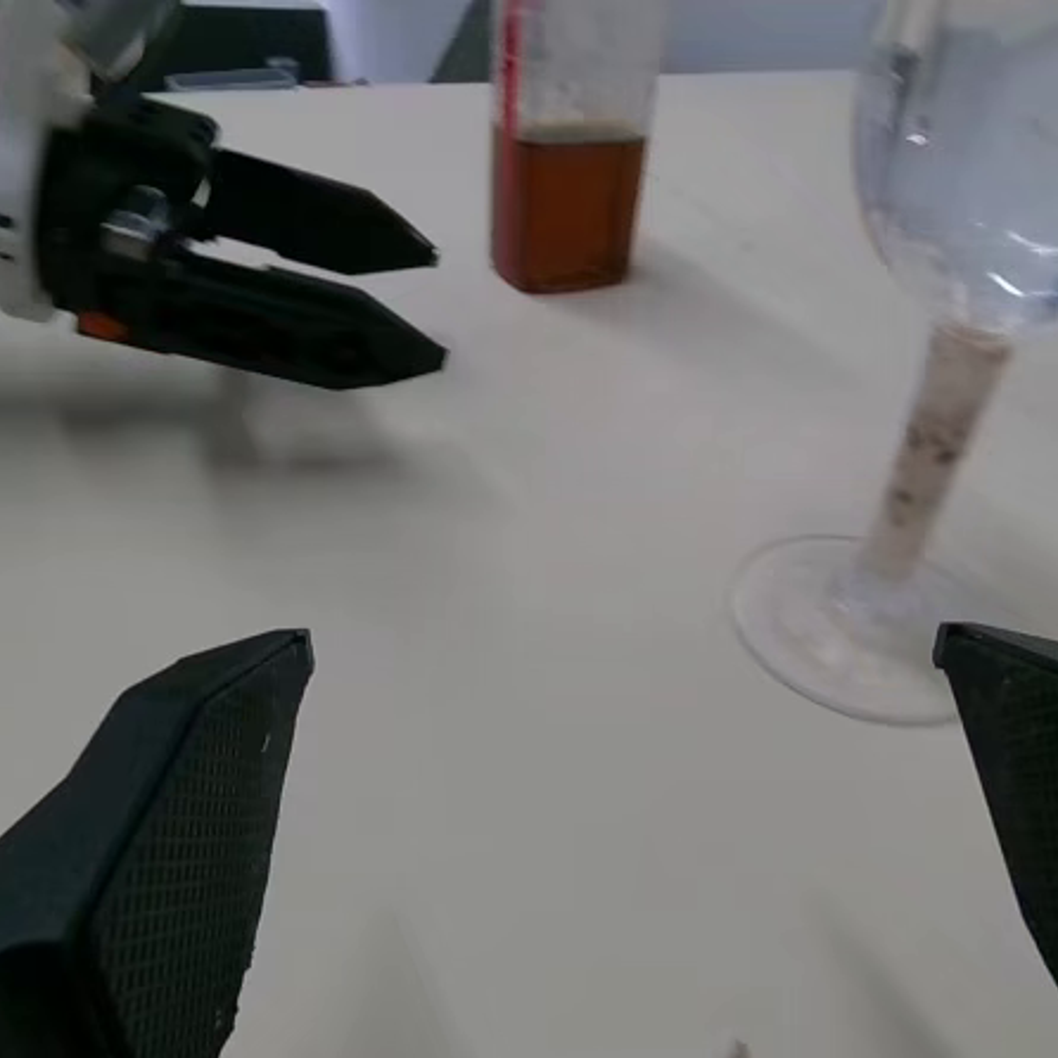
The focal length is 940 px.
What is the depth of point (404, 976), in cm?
15.6
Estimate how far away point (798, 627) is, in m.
0.24
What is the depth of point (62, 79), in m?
0.22
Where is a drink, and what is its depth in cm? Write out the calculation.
Location: (563, 179)
Edge pixels: (569, 124), (569, 290)
Size in pixels = 290 - 124 = 166 px
Actual size ≈ 6.6 cm
Distance = focal length · actual size / size in pixels = 940 · 6.6 / 166 = 37.4 cm
